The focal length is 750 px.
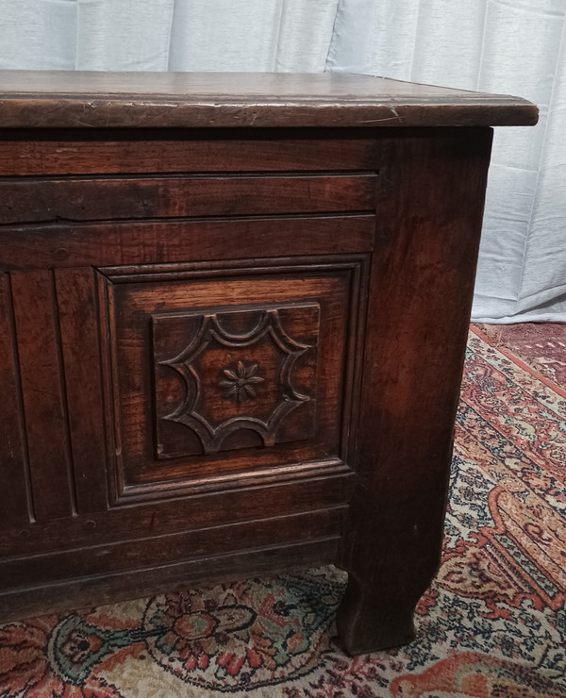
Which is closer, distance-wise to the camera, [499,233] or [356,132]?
[356,132]

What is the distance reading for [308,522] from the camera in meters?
1.00

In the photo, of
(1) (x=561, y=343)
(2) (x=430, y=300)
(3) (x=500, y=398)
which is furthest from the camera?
(1) (x=561, y=343)

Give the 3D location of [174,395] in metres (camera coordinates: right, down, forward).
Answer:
(-0.13, 0.06, 0.88)

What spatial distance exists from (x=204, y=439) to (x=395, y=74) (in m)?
1.64

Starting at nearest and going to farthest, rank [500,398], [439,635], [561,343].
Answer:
[439,635] → [500,398] → [561,343]

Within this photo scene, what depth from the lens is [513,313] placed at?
8.66 feet

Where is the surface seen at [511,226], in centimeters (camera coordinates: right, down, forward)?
(78, -42, 255)

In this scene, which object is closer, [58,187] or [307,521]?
[58,187]

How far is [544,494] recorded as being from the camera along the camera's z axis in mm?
1573

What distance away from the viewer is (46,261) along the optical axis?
30.7 inches

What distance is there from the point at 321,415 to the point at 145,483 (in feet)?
0.77

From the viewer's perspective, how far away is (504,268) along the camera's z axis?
2.59 m

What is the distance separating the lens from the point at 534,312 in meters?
2.66

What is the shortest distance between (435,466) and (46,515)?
51 centimetres

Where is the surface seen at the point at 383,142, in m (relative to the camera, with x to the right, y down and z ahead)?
(0.11, -0.23, 0.83)

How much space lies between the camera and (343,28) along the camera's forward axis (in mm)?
2035

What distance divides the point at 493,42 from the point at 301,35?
70 cm

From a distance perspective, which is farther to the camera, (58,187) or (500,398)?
(500,398)

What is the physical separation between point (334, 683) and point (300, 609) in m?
0.15

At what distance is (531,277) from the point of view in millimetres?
2607

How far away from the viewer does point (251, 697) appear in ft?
3.39

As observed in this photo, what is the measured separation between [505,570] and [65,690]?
2.48 ft
